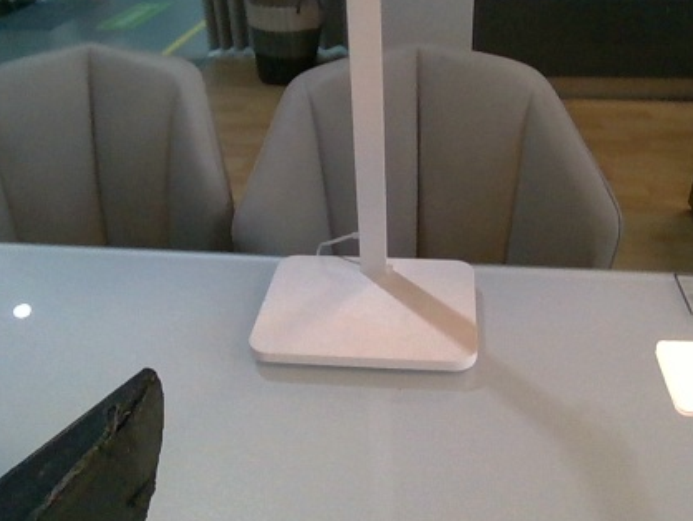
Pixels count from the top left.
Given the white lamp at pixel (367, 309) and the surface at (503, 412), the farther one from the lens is the white lamp at pixel (367, 309).
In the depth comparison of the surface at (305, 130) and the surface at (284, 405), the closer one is the surface at (284, 405).
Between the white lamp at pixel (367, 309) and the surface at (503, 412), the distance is 17.2 cm.
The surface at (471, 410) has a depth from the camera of 58.6 cm.
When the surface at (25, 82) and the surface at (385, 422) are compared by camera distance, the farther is the surface at (25, 82).
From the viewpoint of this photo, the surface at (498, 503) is 50.7 cm away.
